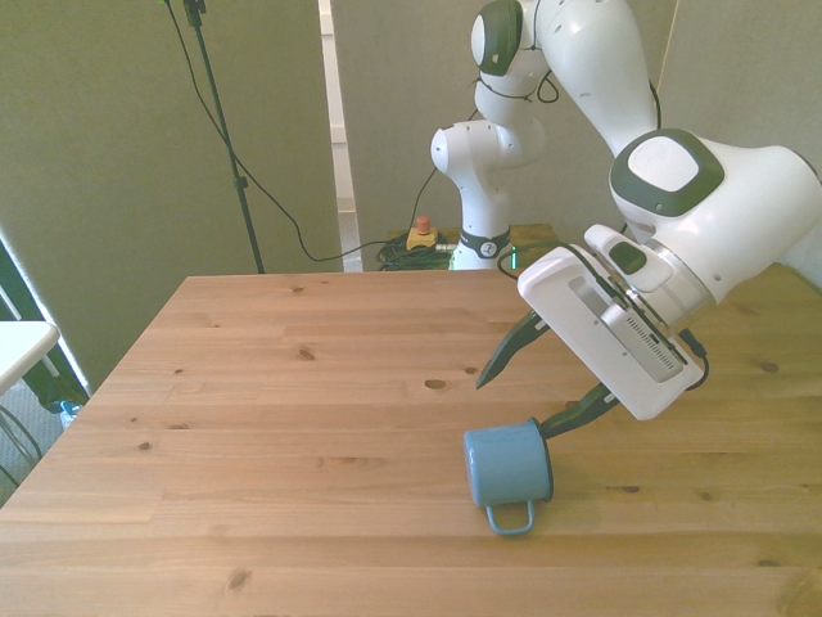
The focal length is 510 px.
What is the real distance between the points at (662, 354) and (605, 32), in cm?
37.7
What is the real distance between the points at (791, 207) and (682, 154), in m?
0.099
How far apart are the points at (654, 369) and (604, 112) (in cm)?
33.6
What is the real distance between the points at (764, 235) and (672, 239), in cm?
6.9
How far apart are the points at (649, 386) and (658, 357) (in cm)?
3.0
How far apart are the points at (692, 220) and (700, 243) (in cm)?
2.5
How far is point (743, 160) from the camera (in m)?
0.453
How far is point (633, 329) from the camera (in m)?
0.488
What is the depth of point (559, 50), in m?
0.623
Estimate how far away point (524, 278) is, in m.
0.486
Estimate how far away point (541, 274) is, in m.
0.476
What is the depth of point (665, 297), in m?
0.450
